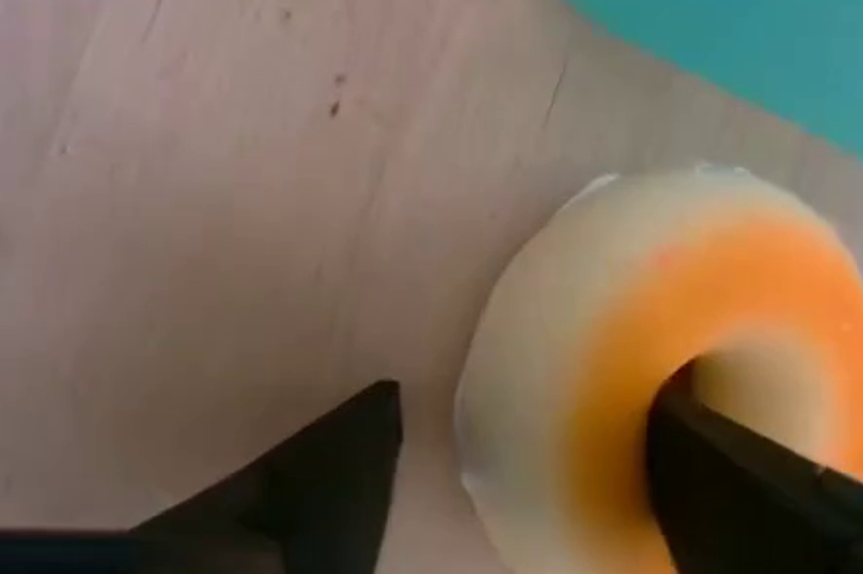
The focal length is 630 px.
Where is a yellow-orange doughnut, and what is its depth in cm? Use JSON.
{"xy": [682, 267], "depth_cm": 9.8}
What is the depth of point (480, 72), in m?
0.113
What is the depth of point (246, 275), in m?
0.099
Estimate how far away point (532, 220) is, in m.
0.119
